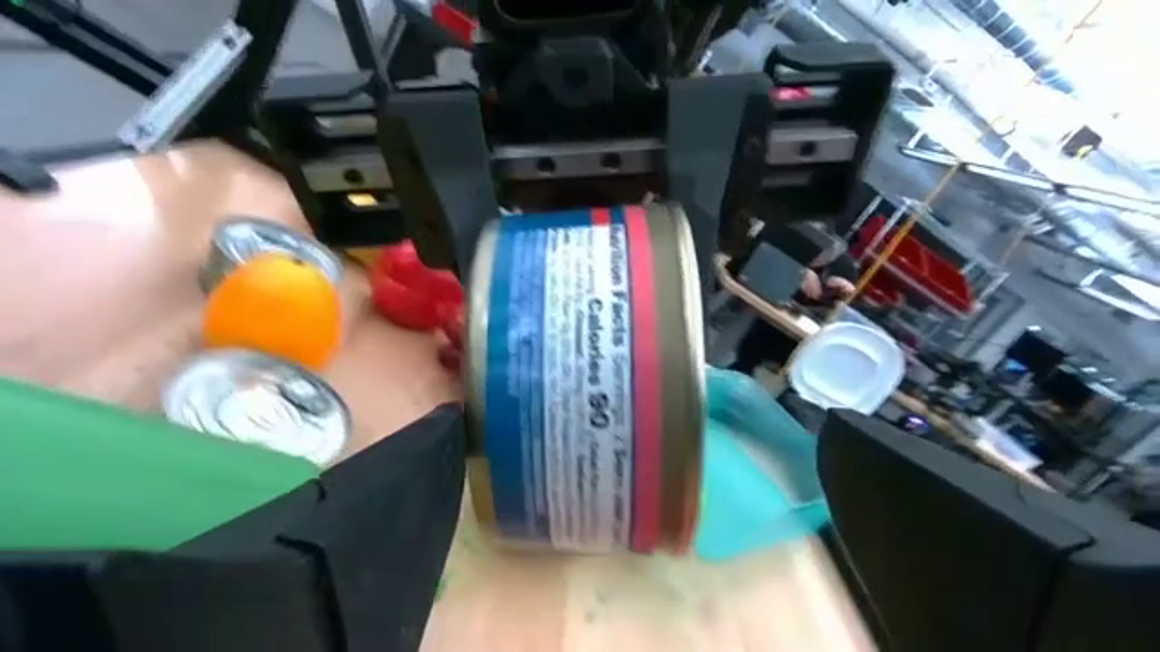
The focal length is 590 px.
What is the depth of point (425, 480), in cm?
8.4
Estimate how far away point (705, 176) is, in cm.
15.1
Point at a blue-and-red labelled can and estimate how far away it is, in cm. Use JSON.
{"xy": [586, 341], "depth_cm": 10.7}
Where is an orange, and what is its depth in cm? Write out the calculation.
Position in the image: (276, 306)
Edge pixels: (267, 351), (287, 256)
Size in pixels = sqrt((287 - 267)^2 + (351 - 256)^2) = 97 px
Physical size: about 5.5 cm
Distance = focal length * physical size / size in pixels = 590 * 5.5 / 97 = 33.5 cm
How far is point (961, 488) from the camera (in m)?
0.07
